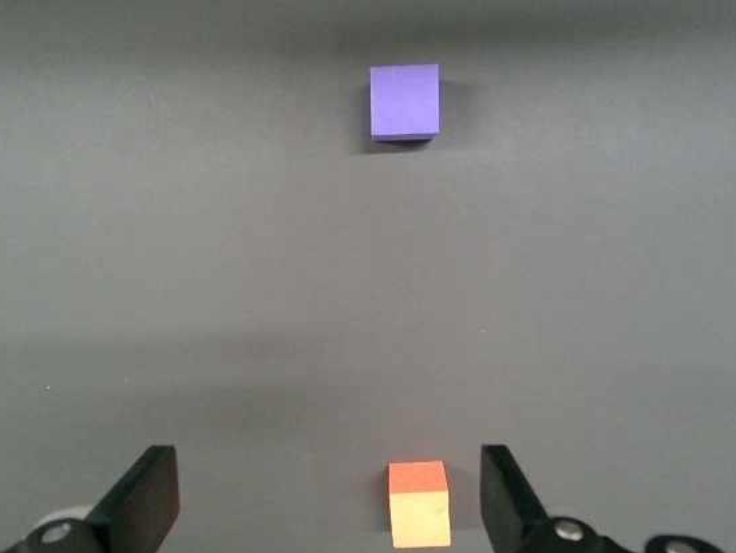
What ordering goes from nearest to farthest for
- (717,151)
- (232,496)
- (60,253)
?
(717,151) < (60,253) < (232,496)

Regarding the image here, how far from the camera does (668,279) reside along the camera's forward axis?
1.797 feet

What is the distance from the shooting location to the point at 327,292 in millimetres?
561

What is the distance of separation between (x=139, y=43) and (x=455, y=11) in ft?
1.065

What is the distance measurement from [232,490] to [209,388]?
0.416 ft

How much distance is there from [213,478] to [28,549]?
54.1 centimetres

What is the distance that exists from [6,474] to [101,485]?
0.391 ft

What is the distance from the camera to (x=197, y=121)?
1.766 feet

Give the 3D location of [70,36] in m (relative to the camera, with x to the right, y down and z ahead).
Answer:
(-0.312, -0.251, 0.530)

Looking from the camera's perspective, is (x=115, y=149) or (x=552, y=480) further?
(x=552, y=480)

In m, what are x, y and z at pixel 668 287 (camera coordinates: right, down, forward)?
(0.315, 0.011, 0.549)

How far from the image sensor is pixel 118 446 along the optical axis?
0.596 metres

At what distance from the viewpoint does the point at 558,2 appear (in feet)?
1.676

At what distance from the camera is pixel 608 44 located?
515 mm

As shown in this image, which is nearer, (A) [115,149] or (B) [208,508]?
(A) [115,149]

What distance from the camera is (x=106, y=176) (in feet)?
1.804

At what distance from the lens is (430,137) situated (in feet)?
1.668
